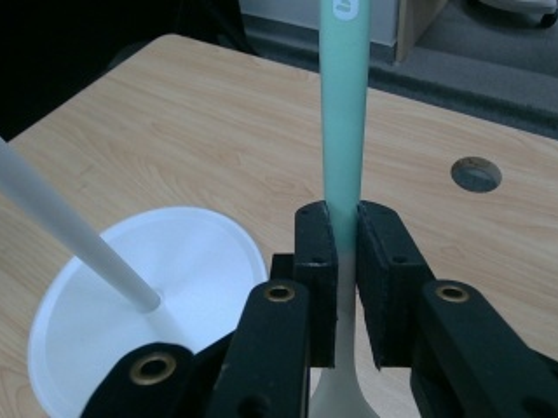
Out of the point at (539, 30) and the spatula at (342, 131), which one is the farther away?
point at (539, 30)
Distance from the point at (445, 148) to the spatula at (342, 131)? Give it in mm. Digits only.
363
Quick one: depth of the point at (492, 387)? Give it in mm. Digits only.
47
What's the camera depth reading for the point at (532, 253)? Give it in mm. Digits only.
315
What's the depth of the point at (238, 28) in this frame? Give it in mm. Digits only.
1498
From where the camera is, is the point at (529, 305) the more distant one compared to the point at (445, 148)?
no
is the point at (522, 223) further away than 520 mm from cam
no
